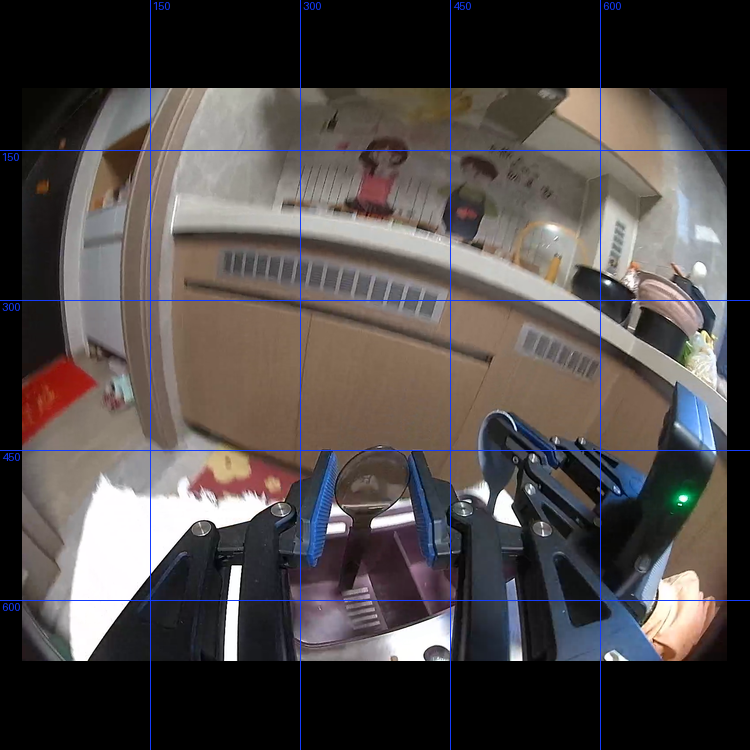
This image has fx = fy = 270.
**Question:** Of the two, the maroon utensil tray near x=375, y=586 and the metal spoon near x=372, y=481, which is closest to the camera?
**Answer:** metal spoon

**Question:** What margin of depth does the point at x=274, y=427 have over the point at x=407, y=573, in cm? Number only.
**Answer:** 64.3

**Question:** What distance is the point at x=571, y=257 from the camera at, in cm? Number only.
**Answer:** 83.8

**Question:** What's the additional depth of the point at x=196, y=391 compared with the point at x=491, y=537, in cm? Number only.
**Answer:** 74.2

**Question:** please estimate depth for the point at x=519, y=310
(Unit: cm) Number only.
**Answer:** 53.6

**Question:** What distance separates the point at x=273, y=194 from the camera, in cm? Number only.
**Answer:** 95.8

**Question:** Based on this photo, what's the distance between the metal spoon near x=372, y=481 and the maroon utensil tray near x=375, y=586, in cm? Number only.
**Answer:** 17.4

